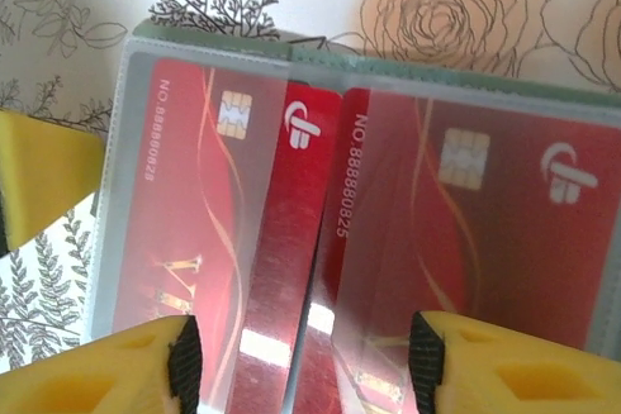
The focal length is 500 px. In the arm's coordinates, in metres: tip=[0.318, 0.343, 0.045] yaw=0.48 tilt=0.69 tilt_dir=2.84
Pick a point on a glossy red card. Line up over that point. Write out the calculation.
Glossy red card: pixel (213, 119)
Where the gripper would land: (347, 310)
Gap right in the image: about -0.033 m
Gap up in the image: about 0.044 m
Image right, in the arm's axes = (cos(yaw), sin(yaw)) = (cos(0.48), sin(0.48)) = (0.887, 0.462)
Image up, in the arm's axes = (-sin(yaw), cos(yaw)) = (-0.462, 0.887)
Move = gap right * image right + gap up * image up = -0.033 * (0.887, 0.462) + 0.044 * (-0.462, 0.887) = (-0.050, 0.024) m
Target = tip + move = (0.318, 0.343) + (-0.050, 0.024) = (0.268, 0.367) m
Length of the move = sqrt((-0.050)^2 + 0.024^2) = 0.055 m
Lined up before the move (within 0.02 m)? 0.055 >= 0.02, so no
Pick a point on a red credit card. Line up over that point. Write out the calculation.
Red credit card: pixel (298, 186)
Where the gripper would land: (347, 310)
Gap right in the image: about -0.011 m
Gap up in the image: about 0.027 m
Image right, in the arm's axes = (cos(yaw), sin(yaw)) = (cos(0.48), sin(0.48)) = (0.887, 0.462)
Image up, in the arm's axes = (-sin(yaw), cos(yaw)) = (-0.462, 0.887)
Move = gap right * image right + gap up * image up = -0.011 * (0.887, 0.462) + 0.027 * (-0.462, 0.887) = (-0.022, 0.019) m
Target = tip + move = (0.318, 0.343) + (-0.022, 0.019) = (0.296, 0.362) m
Length of the move = sqrt((-0.022)^2 + 0.019^2) = 0.029 m
Lined up before the move (within 0.02 m)? 0.029 >= 0.02, so no
